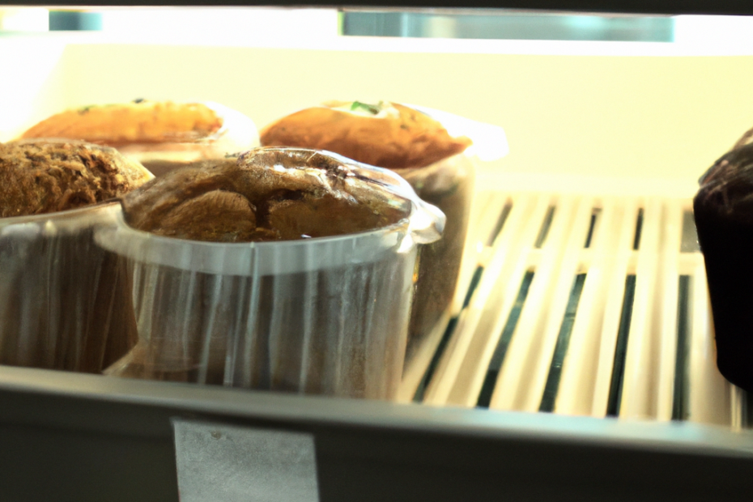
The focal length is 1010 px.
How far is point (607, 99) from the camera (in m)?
0.345
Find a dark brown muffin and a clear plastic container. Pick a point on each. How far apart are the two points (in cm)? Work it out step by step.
Dark brown muffin: at (257, 202), depth ≈ 28.9 cm
Clear plastic container: at (281, 301), depth ≈ 27.6 cm
Gap across the image ≈ 2.9 cm
Depth gap = 28.9 - 27.6 = 1.3 cm
Total distance = √(gap across the image² + depth gap²) = √(2.9² + 1.3²) = 3.2 cm
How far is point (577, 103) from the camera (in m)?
0.349
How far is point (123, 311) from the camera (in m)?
0.316
